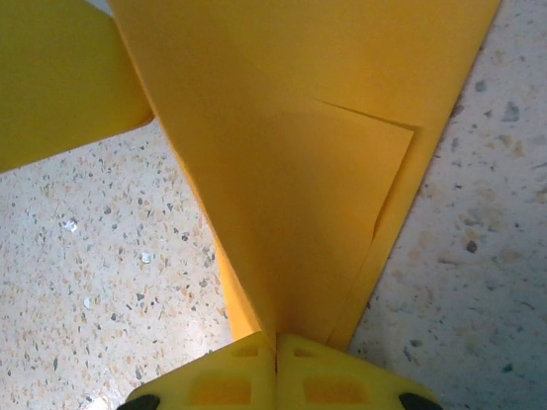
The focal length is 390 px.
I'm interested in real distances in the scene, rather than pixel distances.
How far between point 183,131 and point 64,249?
0.10 meters

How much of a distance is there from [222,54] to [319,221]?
5.0cm

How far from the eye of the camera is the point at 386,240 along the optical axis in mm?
82

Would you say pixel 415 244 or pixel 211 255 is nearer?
pixel 415 244

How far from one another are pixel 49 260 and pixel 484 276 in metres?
0.17

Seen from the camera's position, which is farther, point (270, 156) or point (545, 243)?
point (270, 156)

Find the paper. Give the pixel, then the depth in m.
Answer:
(301, 117), 0.094 m

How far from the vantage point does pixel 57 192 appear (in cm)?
17.3

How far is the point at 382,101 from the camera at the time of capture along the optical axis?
0.08 metres

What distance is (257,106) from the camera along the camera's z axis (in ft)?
0.32

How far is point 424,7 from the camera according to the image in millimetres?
79

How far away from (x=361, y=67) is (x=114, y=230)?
0.11 metres

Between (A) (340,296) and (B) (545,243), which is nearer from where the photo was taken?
(B) (545,243)

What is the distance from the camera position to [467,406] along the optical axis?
0.234ft

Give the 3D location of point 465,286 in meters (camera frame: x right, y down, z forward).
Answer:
(0.036, 0.015, 0.073)

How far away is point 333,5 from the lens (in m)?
0.09

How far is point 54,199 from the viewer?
0.17 meters

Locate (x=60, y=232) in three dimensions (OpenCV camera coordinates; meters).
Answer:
(-0.093, 0.012, 0.168)
